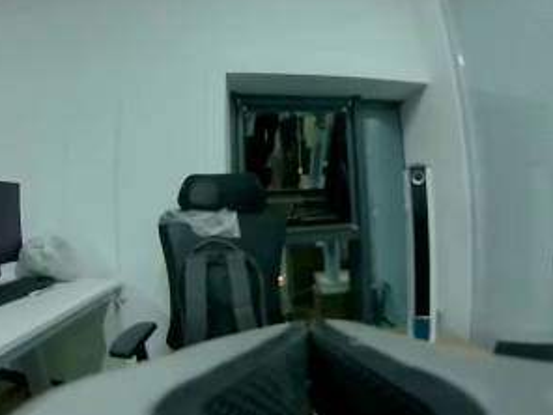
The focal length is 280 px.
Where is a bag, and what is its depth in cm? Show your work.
Location: (221, 283)
Endpoints: (178, 294), (263, 282)
Size in pixels = √((263 − 178)² + (294 − 282)²) = 86 px
Real size ≈ 27.3 cm
Depth = focal length × real size ÷ size in pixels = 280 × 27.3 ÷ 86 = 88.9 cm
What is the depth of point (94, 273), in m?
1.193
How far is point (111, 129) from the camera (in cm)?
125.0
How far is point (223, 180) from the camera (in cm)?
116.1
